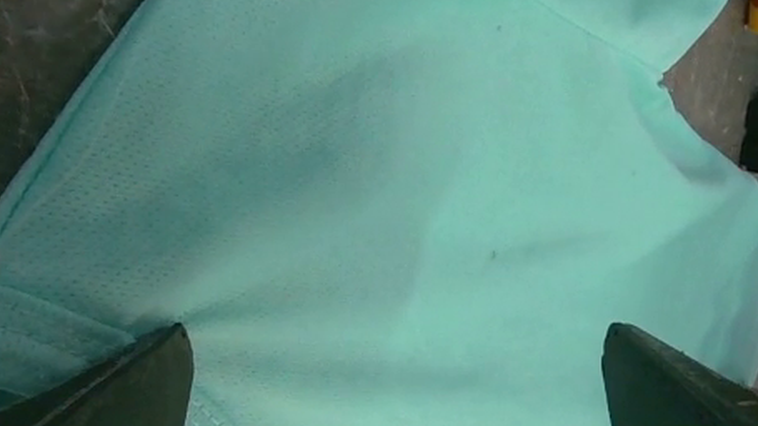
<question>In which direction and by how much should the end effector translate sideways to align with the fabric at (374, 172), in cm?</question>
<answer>left: 0.5 cm</answer>
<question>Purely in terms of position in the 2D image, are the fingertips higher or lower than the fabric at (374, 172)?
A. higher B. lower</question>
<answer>B.</answer>
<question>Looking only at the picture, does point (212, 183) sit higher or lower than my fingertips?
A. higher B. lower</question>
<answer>A.</answer>
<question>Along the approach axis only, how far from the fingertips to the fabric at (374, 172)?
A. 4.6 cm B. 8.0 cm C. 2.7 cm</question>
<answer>A.</answer>
